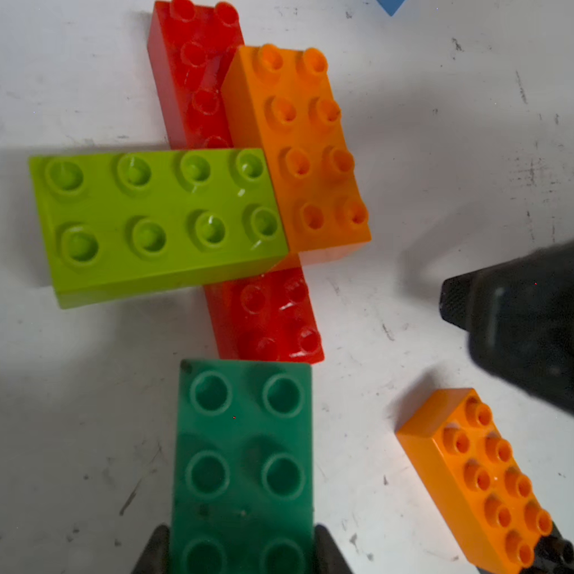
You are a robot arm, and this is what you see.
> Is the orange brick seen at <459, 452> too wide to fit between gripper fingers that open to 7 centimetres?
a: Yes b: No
b
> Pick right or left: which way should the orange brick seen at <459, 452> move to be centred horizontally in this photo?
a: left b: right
a
